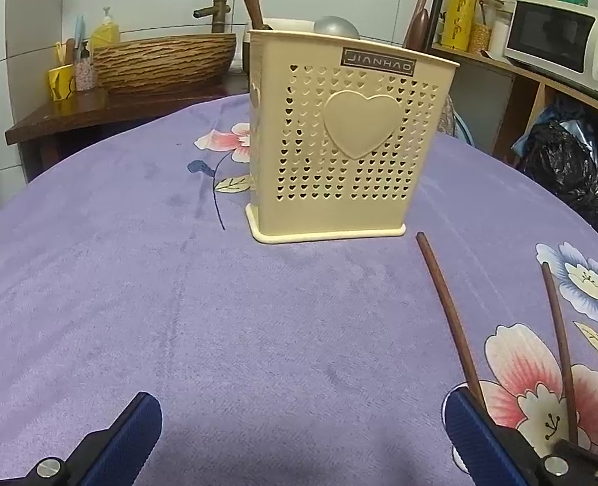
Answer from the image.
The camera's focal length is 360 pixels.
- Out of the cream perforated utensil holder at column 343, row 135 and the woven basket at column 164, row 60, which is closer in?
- The cream perforated utensil holder is closest.
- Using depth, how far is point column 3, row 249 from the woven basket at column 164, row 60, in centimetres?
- ~61 cm
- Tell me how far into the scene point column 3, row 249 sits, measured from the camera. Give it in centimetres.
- It's 23 cm away.
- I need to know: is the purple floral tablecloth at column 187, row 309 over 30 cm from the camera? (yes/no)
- No.
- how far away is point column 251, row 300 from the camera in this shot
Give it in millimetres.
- Maybe 218 mm.
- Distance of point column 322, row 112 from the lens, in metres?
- Depth: 0.22 m.
